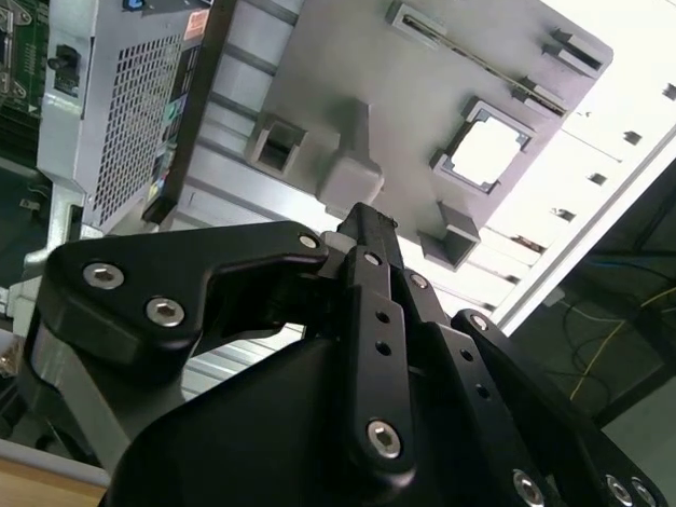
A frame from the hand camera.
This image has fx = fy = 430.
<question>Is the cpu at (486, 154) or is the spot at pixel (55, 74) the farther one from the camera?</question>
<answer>cpu at (486, 154)</answer>
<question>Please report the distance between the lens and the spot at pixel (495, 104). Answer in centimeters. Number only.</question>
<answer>33</answer>
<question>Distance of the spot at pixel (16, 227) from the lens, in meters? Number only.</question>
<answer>0.30</answer>
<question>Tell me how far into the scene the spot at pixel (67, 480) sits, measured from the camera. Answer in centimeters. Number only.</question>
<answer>93</answer>
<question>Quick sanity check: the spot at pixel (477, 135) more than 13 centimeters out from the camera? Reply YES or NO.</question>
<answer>YES</answer>
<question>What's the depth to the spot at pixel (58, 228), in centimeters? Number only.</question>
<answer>23</answer>
